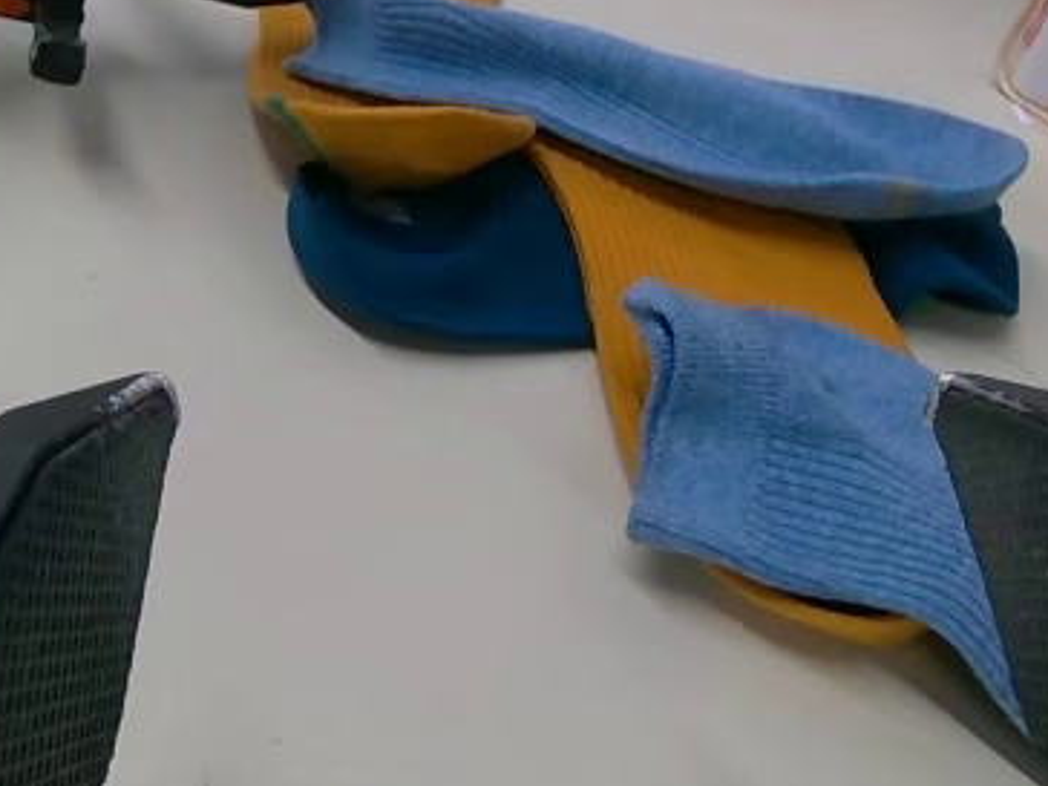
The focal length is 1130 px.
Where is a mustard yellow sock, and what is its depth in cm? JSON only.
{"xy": [643, 226], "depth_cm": 29.8}
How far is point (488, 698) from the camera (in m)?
0.191
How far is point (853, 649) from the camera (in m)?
0.210
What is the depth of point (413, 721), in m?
0.185
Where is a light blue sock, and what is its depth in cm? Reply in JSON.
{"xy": [827, 154], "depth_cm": 32.6}
